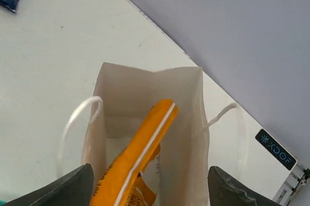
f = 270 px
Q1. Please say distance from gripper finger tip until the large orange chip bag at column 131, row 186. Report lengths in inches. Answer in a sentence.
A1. The distance separating the large orange chip bag at column 131, row 186 from the fingertips is 4.6 inches.

